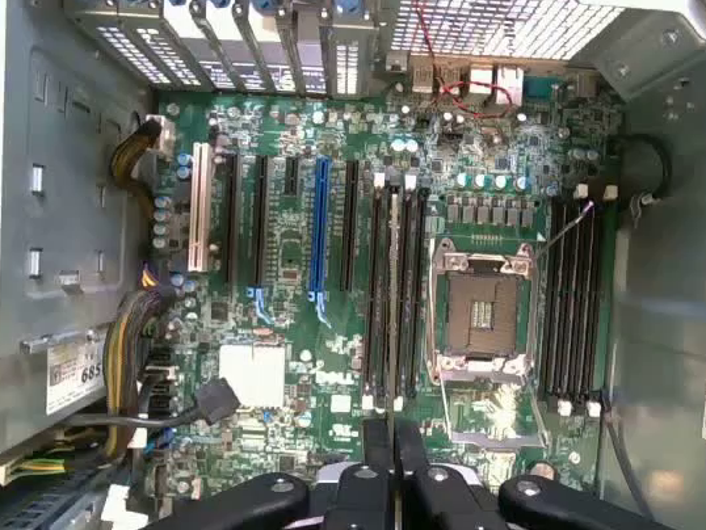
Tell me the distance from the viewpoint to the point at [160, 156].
roughly 34.7 cm
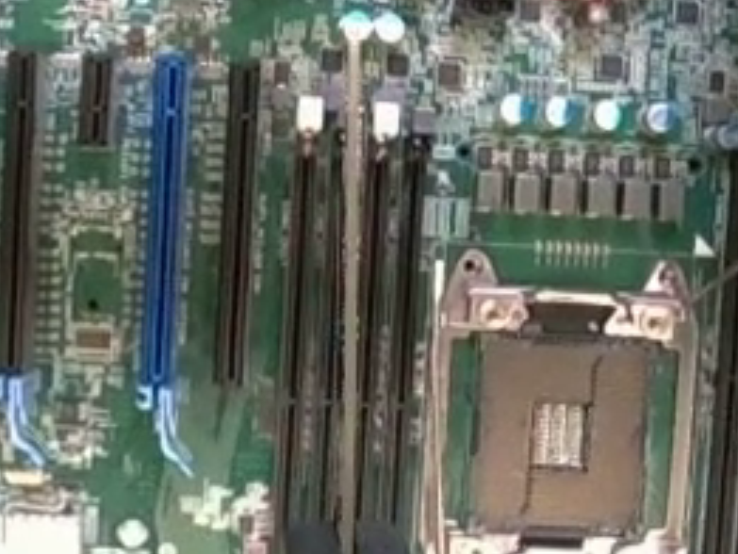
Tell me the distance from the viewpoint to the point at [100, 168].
roughly 30.6 cm
